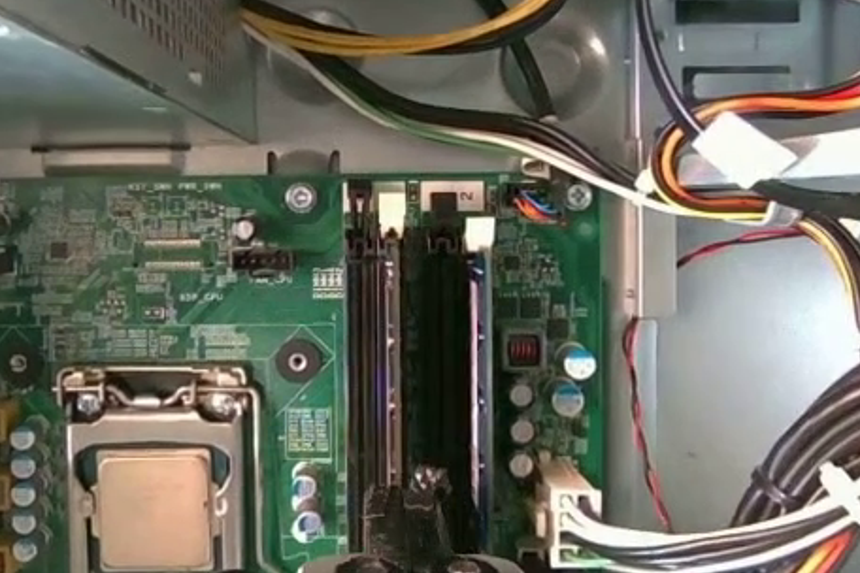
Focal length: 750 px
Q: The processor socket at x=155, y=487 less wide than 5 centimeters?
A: Yes.
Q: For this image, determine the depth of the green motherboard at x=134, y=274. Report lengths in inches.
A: Close to 7.8 inches.
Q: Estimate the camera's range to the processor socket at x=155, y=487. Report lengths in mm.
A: About 194 millimeters.
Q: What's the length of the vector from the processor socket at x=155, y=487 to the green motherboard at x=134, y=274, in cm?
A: Roughly 5.6 centimeters in a straight line.
